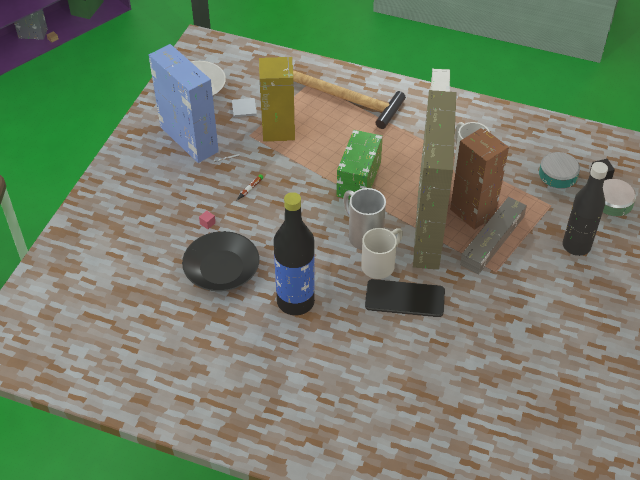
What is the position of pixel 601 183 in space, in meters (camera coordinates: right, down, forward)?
(0.543, -0.109, 1.990)

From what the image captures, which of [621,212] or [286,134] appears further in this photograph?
[286,134]

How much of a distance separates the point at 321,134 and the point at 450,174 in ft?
1.771

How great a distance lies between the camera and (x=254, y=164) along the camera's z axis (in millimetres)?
2302

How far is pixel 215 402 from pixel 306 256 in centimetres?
31.8

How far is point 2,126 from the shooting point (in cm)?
365.0

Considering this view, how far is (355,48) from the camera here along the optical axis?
392.3 centimetres

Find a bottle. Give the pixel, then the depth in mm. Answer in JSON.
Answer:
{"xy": [586, 213], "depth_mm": 2034}

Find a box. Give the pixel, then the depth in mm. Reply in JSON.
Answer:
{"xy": [478, 177], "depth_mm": 2067}

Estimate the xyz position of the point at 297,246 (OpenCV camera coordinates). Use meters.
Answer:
(-0.041, 0.012, 1.885)

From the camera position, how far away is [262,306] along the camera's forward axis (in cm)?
204.9

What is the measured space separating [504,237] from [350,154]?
369 mm

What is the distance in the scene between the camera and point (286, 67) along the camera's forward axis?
222.5cm

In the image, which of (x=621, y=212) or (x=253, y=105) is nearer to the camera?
(x=621, y=212)

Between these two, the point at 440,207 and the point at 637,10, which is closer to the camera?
the point at 440,207

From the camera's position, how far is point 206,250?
213.1 cm

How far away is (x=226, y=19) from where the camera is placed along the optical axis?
4036 millimetres

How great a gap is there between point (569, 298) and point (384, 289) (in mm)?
370

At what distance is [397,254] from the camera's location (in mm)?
2135
